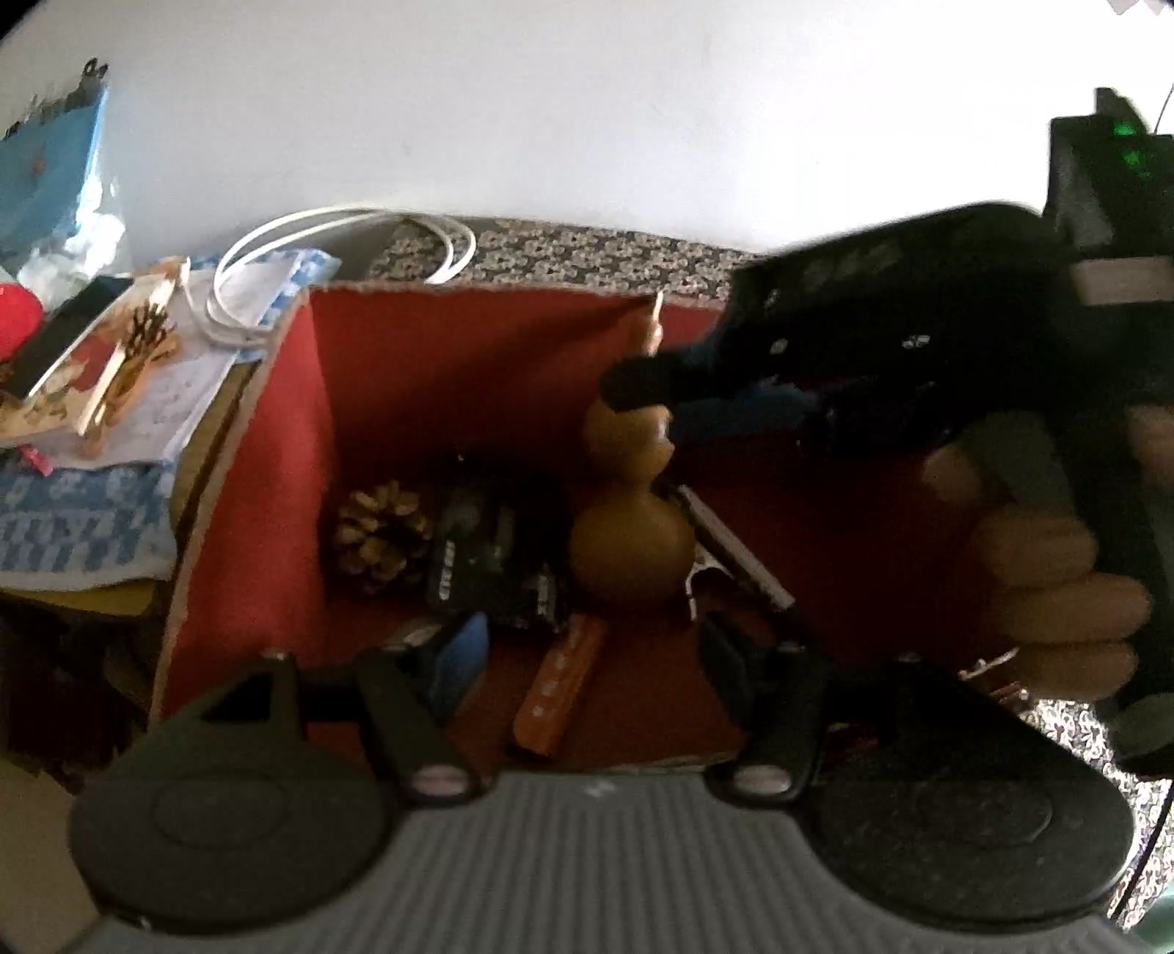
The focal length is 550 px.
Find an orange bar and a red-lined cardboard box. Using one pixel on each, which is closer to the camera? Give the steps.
Orange bar: at (562, 683), depth ~ 21.6 cm
Red-lined cardboard box: at (243, 514), depth ~ 13.3 cm
Comparison: 13.3 < 21.6
Answer: red-lined cardboard box
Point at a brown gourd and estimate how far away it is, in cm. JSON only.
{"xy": [632, 514], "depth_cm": 22.6}
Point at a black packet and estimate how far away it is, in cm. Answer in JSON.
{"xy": [485, 566], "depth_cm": 23.2}
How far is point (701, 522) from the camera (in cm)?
29.1
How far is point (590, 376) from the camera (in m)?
0.244
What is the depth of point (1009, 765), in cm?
5.2
